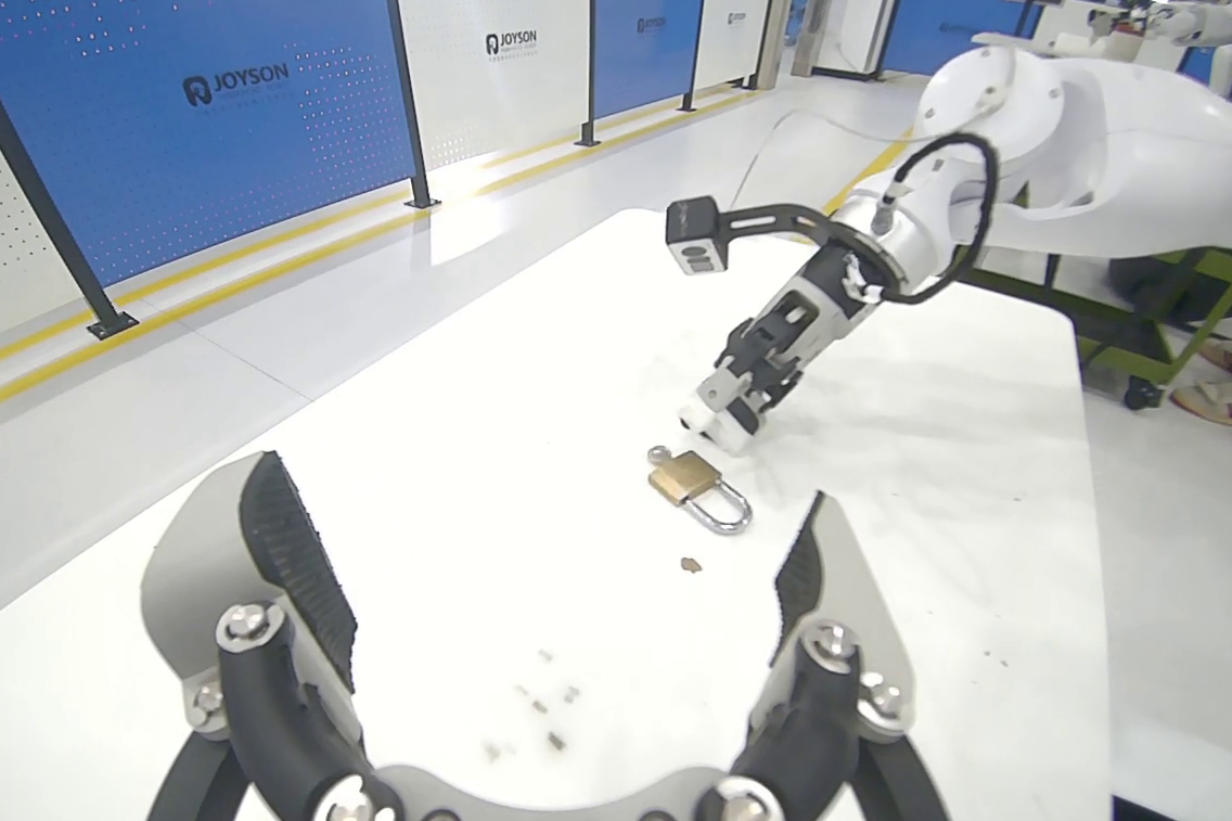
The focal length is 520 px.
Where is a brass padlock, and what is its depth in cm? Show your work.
Location: (684, 477)
Edges: (650, 451), (745, 526)
Apparent size = √((745 - 650)² + (526 - 451)²) = 121 px
True size ≈ 9.2 cm
Depth = focal length · true size / apparent size = 520 · 9.2 / 121 = 39.5 cm
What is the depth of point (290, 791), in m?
0.063
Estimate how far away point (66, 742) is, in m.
0.251
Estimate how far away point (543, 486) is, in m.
0.385
